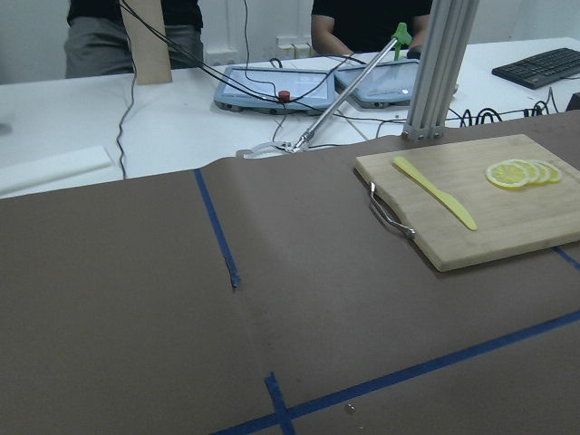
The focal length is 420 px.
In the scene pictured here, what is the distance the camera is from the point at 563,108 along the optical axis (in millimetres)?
1125

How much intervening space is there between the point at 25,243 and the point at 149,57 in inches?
28.79

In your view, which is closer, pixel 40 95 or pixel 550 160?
pixel 550 160

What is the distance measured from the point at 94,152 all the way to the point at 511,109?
1.022 meters

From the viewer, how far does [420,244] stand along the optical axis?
1.705 ft

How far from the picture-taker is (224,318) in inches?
17.10

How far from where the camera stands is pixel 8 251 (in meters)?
0.495

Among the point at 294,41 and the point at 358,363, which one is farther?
the point at 294,41

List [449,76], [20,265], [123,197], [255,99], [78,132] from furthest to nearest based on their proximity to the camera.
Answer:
1. [255,99]
2. [78,132]
3. [449,76]
4. [123,197]
5. [20,265]

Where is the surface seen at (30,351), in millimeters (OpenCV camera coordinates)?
(-245, 124, 396)

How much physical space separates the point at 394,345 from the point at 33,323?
1.182 ft

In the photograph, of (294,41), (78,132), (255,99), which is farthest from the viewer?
(294,41)

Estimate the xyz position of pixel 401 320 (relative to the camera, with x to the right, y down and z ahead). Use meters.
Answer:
(0.117, 0.105, 0.441)

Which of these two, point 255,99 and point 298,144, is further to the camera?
point 255,99

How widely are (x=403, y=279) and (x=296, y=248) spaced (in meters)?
0.131

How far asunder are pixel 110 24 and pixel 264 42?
133.6cm

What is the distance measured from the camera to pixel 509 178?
0.615m

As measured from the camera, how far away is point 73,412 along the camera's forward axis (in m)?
0.353

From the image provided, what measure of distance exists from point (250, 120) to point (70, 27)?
74.0 cm

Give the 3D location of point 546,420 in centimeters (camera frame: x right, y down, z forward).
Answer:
(22.3, 17.4, 36.3)

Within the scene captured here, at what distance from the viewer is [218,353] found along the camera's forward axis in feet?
1.320

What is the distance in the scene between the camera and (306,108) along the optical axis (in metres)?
0.997

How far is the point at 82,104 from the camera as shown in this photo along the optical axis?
3.373ft
